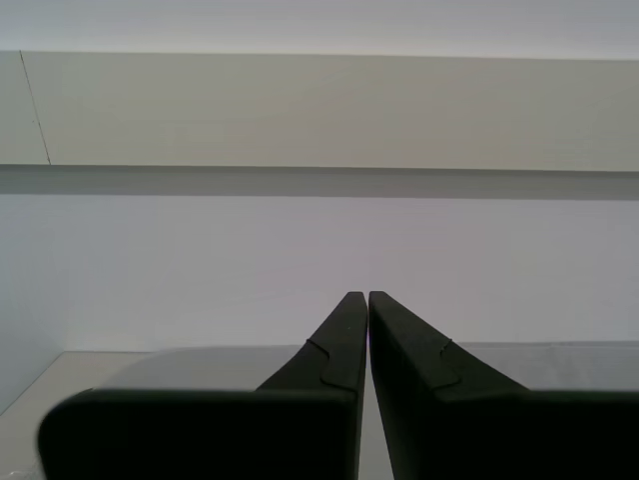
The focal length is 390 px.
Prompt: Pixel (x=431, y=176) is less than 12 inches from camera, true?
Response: no

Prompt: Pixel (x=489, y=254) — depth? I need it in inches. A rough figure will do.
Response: 21 inches

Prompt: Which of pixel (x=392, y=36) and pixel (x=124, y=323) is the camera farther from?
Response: pixel (x=124, y=323)

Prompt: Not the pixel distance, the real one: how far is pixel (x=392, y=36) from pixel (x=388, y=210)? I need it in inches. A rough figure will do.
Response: 8 inches

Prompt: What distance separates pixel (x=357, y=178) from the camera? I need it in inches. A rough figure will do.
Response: 19 inches

